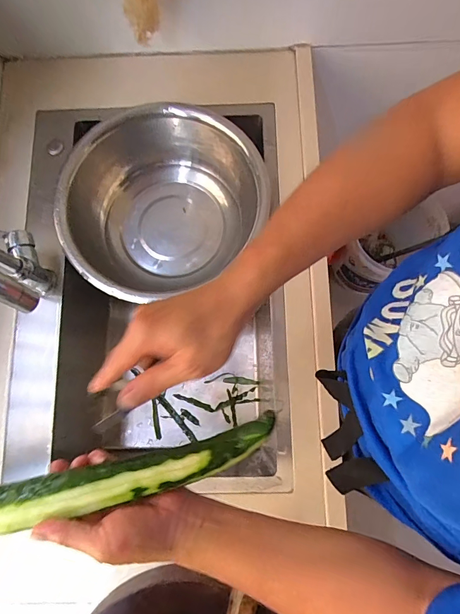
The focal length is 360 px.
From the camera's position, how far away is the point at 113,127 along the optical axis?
67.3 cm

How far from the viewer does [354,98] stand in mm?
825

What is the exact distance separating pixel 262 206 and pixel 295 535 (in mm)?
484

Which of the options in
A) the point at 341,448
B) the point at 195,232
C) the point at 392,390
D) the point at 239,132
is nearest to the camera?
the point at 392,390

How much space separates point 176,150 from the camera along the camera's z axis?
73.0cm

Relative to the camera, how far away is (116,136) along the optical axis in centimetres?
68.1

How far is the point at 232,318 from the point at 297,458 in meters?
0.356

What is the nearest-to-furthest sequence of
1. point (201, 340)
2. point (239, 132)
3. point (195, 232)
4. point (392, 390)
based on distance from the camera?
point (201, 340), point (392, 390), point (239, 132), point (195, 232)

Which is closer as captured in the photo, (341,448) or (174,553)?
(174,553)

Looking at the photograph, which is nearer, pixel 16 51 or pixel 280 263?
pixel 280 263

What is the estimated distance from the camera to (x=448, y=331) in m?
0.292

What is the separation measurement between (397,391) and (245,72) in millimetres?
705

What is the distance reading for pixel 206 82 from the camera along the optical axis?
758 millimetres

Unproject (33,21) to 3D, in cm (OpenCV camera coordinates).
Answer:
(-34.4, -49.8, 64.8)

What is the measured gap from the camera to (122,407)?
294 millimetres

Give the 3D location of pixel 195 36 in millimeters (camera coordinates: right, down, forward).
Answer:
(-63, -487, 671)

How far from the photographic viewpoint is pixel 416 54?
729 millimetres

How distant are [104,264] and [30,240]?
0.496 feet

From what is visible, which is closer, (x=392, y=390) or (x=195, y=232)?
(x=392, y=390)

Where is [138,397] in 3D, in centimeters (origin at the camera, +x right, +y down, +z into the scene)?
(-7.6, 7.5, 29.6)

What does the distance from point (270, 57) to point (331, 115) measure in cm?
22.1

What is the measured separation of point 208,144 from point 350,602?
0.702m

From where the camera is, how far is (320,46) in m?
0.704
